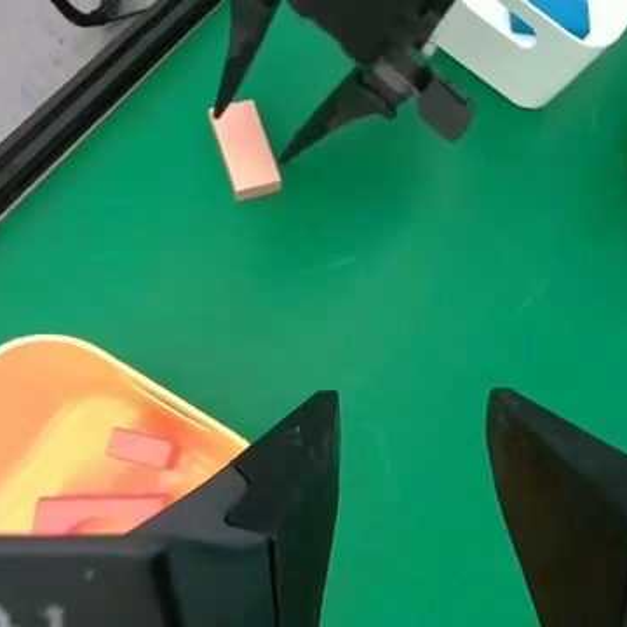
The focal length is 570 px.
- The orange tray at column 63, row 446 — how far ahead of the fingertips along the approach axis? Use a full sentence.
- The approach depth from the fingertips to the orange tray at column 63, row 446 is about 16.3 cm.
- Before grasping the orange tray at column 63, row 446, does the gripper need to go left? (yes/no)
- yes
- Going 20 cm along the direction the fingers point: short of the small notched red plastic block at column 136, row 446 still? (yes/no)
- no
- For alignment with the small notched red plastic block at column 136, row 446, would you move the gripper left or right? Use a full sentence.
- To grasp the small notched red plastic block at column 136, row 446, the jaws have to slide left.
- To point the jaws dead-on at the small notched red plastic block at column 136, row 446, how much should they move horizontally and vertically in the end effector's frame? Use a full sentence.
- In the tool frame, pointing the fingers straight at the small notched red plastic block at column 136, row 446 calls for a shift of 12.4 cm left and 10.3 cm down.
